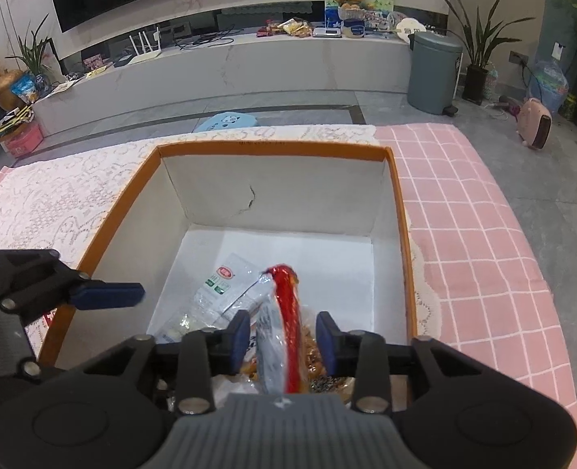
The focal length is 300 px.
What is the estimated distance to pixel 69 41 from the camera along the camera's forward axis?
137.0 centimetres

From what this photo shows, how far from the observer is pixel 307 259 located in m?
0.306

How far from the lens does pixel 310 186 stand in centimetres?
27.7

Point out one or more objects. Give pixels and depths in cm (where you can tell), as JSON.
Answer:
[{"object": "red snack bag", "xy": [285, 317]}, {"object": "orange-rimmed box", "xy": [398, 200], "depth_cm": 20.3}]

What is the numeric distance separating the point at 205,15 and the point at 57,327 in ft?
6.232

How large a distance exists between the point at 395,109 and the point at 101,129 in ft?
5.529

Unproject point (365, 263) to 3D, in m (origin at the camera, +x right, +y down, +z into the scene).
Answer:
(0.078, 0.028, 0.297)

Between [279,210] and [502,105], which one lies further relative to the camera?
[502,105]

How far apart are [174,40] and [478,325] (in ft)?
6.431

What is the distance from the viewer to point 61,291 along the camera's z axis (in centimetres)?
13.2

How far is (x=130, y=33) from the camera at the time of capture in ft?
4.638

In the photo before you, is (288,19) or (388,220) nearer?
(388,220)

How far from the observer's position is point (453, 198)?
363 millimetres

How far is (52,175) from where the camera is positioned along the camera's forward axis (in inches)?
19.09

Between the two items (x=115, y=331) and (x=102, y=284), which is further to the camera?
(x=115, y=331)

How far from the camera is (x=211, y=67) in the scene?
1.429 metres

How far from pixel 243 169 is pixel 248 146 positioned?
2.6 cm

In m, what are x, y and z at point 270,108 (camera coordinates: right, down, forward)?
(-0.089, -0.631, 1.430)
